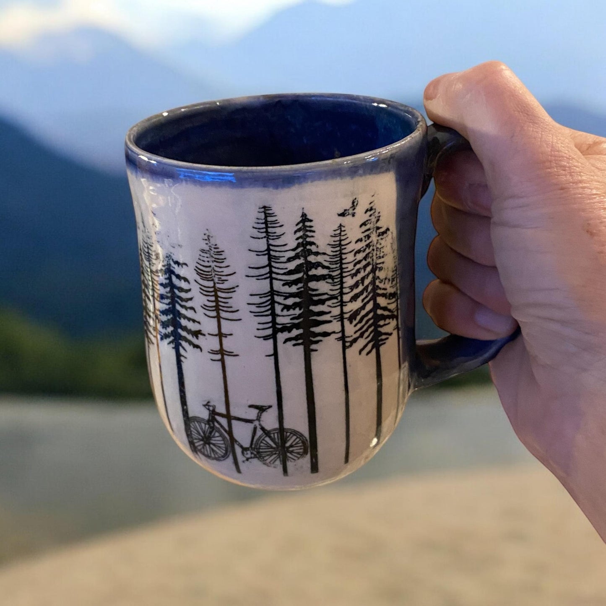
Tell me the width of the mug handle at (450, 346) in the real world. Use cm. 3.3 cm
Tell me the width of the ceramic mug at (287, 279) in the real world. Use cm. 10.5 cm
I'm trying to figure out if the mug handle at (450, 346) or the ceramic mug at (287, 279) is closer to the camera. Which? The ceramic mug
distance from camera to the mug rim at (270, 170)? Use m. 0.263 m
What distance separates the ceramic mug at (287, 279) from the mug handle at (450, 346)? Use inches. 3.3 in
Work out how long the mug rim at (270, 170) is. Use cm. 8.1 cm
